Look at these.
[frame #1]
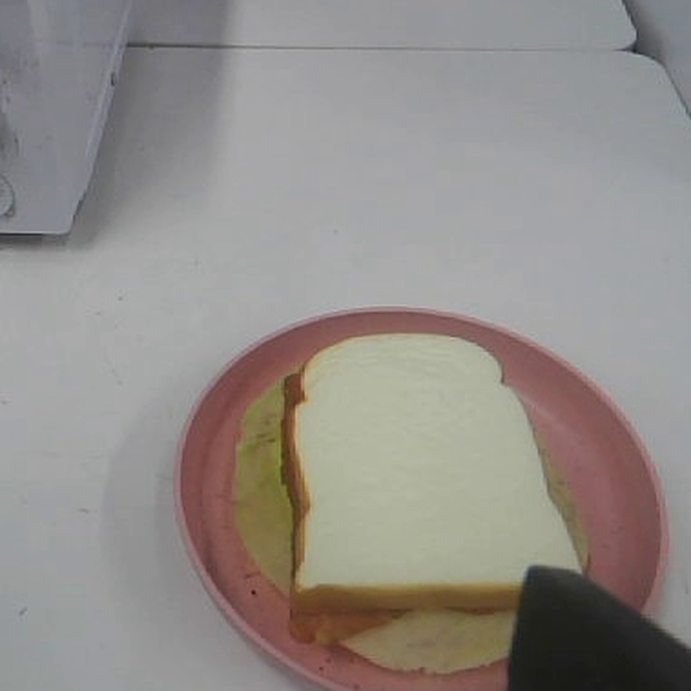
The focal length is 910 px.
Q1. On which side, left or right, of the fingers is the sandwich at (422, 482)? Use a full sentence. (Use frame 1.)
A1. Compared with the jaws, the sandwich at (422, 482) is off to the right.

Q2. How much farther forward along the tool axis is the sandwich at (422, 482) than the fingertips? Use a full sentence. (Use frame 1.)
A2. Along the tool axis, the sandwich at (422, 482) sits beyond the tool tip by 23.2 cm.

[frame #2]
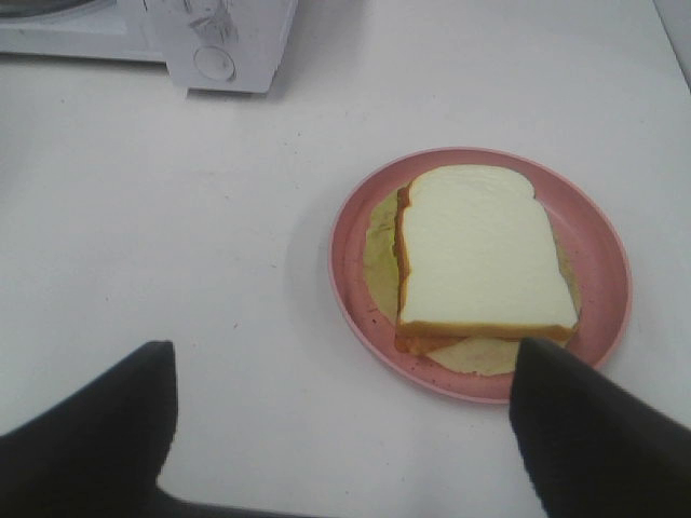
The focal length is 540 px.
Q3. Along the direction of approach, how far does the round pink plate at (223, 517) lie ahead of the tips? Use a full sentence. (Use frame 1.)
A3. The gripper's remaining advance to be level with the round pink plate at (223, 517) is 26.5 cm.

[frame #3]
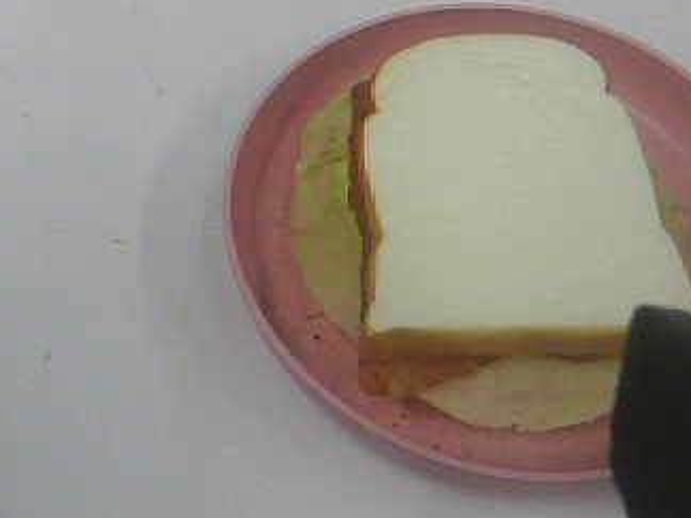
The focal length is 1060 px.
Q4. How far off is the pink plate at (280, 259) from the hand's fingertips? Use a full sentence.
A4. The pink plate at (280, 259) lies roughly 29.1 cm from the fingertips.

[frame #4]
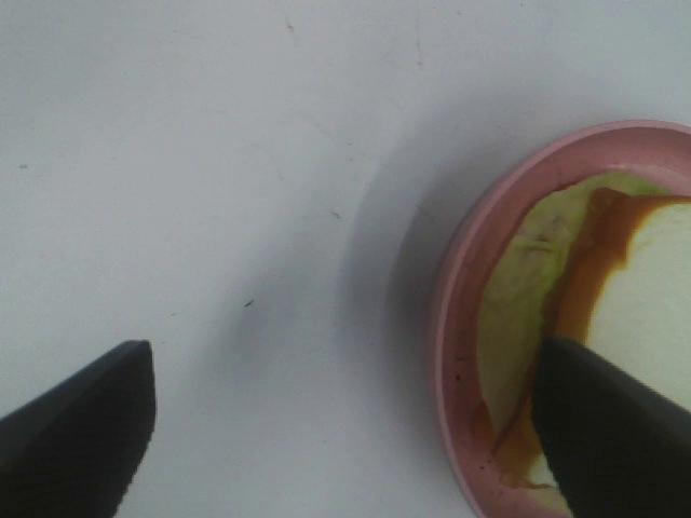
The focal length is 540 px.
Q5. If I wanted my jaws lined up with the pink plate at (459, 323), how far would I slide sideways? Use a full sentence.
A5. The off-center distance of the pink plate at (459, 323) from the gripper centerline is 5.4 cm to the right.

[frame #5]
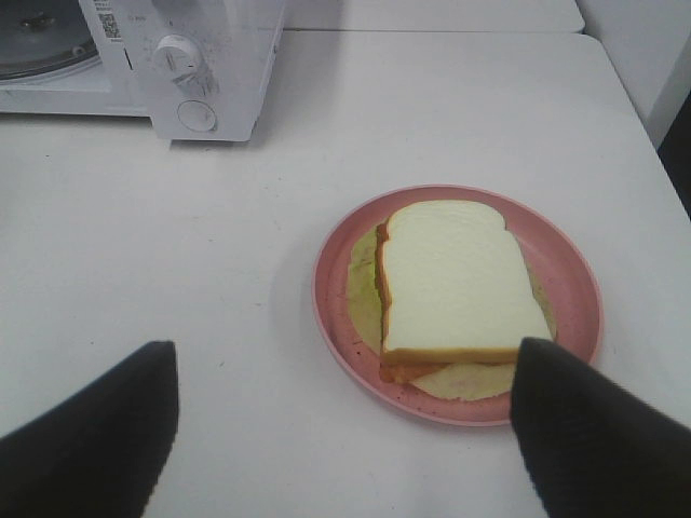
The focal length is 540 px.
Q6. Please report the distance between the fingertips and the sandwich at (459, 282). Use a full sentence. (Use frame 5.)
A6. Measured at the fingertips, my distance to the sandwich at (459, 282) is 26.6 cm.

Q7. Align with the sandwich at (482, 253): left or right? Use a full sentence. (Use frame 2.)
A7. Measured against the claw, the sandwich at (482, 253) lies right.

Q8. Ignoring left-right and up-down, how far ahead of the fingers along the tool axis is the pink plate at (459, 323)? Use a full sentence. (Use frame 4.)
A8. Counting only the direction the gripper points, the pink plate at (459, 323) is ahead of the jaw tips by 11.2 cm.

